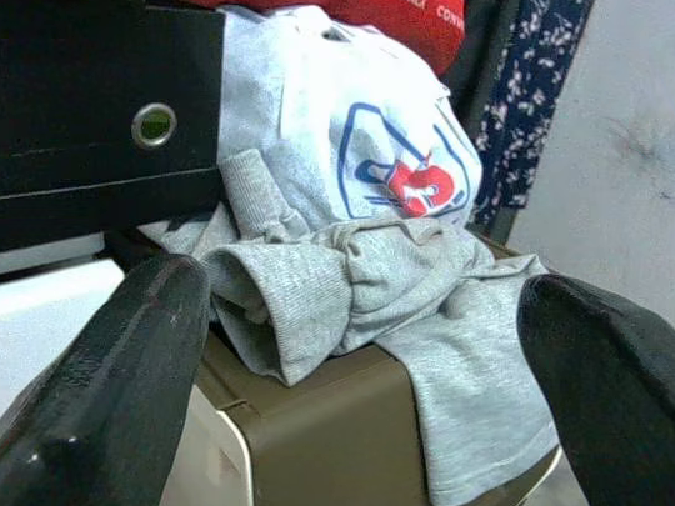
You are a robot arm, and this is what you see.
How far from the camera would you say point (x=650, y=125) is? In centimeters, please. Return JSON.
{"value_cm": 130.0}
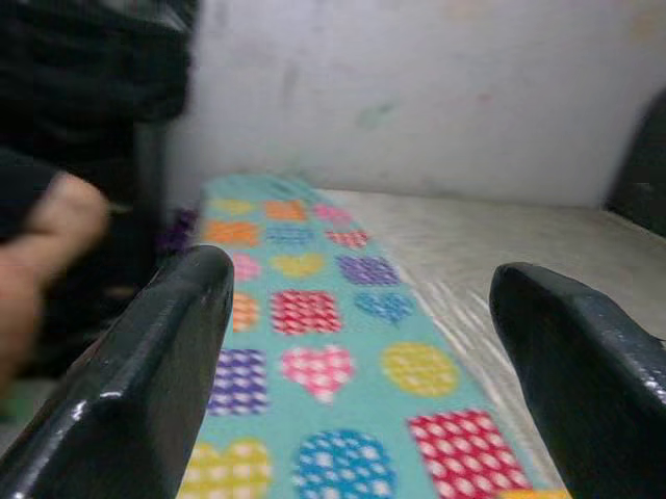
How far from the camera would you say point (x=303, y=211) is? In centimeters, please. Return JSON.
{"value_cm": 121.8}
